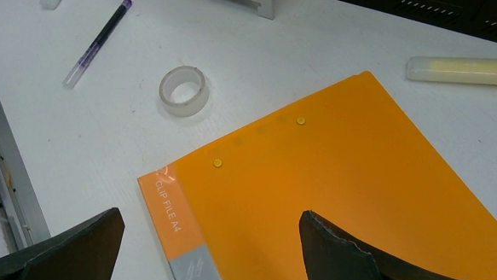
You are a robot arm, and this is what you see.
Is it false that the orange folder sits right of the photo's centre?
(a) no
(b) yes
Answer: (a) no
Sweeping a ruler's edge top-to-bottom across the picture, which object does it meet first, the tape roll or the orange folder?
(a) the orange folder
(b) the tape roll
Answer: (b) the tape roll
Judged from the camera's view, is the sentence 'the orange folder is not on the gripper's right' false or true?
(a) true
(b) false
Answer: (b) false
